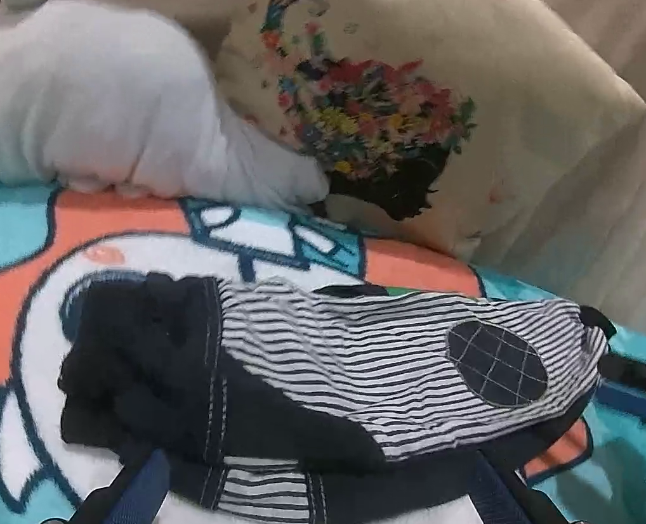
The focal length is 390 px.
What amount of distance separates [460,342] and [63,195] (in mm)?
381

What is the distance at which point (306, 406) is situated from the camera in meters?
0.178

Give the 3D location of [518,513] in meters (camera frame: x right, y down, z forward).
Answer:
(0.047, 0.056, 0.069)

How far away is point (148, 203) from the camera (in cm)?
33.8

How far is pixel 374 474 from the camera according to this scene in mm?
164

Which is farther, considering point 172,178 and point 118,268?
point 172,178

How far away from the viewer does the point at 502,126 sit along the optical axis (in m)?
0.289

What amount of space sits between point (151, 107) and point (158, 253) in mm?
119

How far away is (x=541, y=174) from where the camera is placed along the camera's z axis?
1.100ft

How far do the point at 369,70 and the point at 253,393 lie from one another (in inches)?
9.51

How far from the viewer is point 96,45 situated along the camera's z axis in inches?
9.29

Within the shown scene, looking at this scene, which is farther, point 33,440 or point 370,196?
point 370,196

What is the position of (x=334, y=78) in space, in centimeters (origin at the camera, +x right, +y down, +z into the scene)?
(0.9, -14.5, 28.3)

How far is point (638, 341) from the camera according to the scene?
1.567 feet

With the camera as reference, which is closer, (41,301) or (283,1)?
(41,301)

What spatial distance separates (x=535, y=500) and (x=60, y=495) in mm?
179

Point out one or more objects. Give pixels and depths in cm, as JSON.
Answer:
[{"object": "pants", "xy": [324, 402], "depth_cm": 18.8}, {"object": "floral pillow", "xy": [388, 111], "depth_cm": 29.2}, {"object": "white cushion", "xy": [83, 117], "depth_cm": 25.7}]

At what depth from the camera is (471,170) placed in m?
0.323
